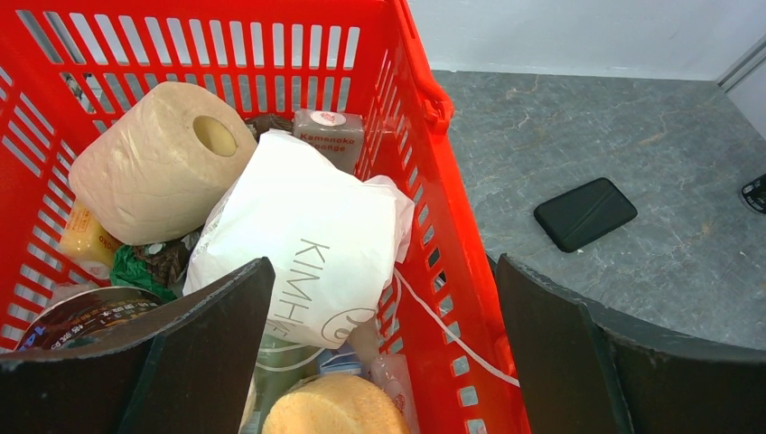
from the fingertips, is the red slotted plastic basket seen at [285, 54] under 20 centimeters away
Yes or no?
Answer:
no
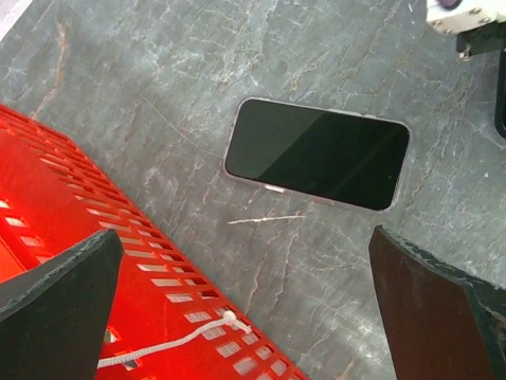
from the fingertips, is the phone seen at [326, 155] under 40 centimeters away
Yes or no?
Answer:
yes
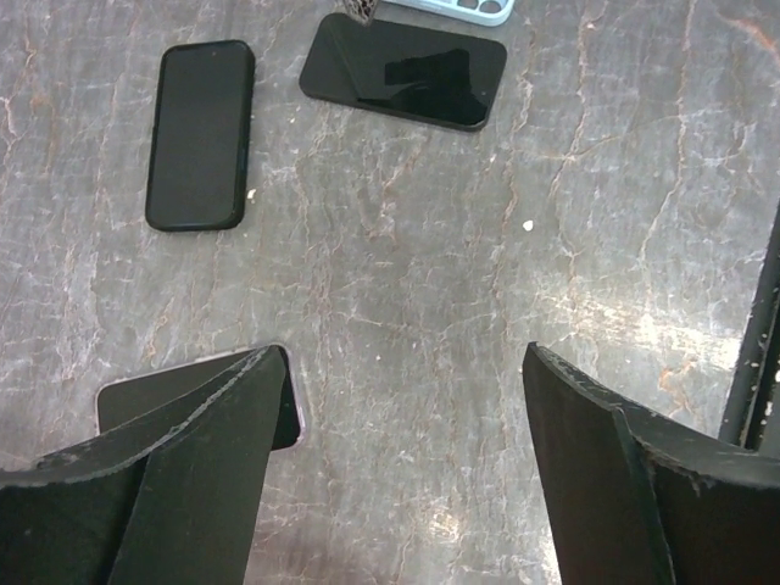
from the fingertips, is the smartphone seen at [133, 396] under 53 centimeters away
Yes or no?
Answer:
yes
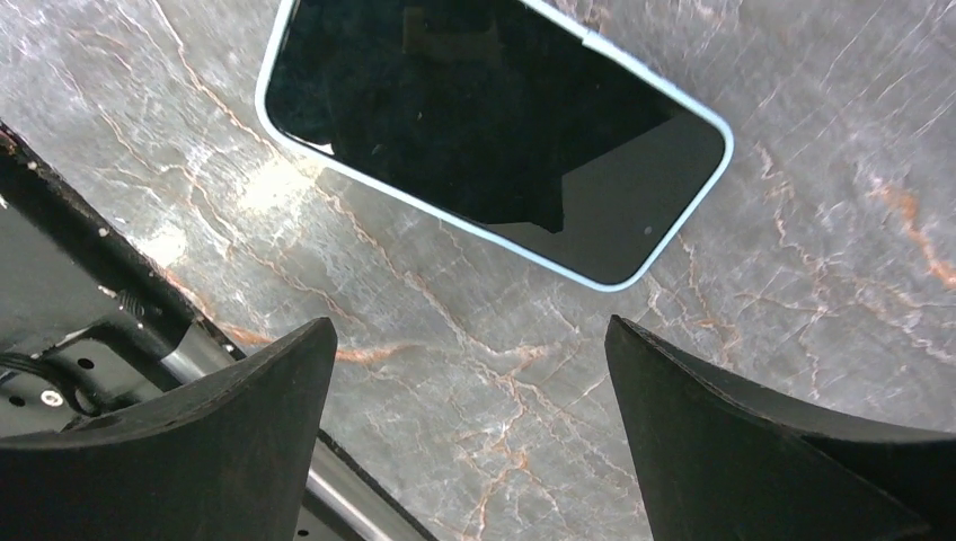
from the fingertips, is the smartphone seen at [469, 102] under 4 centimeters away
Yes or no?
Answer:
no
